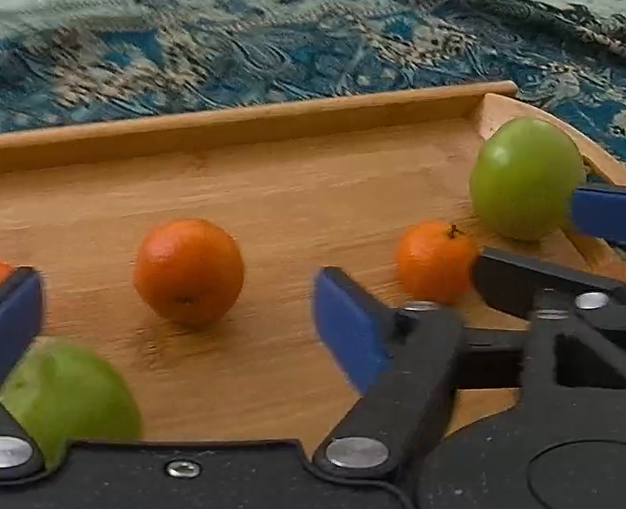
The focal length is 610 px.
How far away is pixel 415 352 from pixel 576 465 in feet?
0.114

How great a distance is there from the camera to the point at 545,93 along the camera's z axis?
1.234 ft

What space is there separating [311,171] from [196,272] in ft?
0.368

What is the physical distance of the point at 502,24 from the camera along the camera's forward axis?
1.554 feet

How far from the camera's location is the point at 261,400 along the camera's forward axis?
0.212m

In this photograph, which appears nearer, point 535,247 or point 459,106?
point 535,247

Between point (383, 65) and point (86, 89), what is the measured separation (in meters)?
0.193

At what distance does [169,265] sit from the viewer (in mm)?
204

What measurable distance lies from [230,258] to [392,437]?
0.149 m

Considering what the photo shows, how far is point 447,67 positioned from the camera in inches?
16.12

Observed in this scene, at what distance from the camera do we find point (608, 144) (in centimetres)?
35.5

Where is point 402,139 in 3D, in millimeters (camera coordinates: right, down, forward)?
(50, -62, 330)

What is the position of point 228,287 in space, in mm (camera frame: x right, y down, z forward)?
(-30, 12, 215)

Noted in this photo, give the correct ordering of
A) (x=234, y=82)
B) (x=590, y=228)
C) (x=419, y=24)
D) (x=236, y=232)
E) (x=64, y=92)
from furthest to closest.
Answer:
(x=419, y=24) > (x=234, y=82) > (x=64, y=92) > (x=236, y=232) > (x=590, y=228)

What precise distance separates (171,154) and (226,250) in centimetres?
10.1

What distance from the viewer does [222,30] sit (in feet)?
1.344

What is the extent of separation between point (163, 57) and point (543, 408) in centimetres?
35.3

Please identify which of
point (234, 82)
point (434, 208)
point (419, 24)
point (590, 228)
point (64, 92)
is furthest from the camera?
point (419, 24)

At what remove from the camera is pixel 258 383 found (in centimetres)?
21.7

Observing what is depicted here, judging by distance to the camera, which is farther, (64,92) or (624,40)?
(624,40)

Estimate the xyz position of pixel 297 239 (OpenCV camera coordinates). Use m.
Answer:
(-0.007, -0.007, 0.267)

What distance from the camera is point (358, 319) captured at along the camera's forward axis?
0.119 meters

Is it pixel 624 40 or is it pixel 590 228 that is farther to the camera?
pixel 624 40
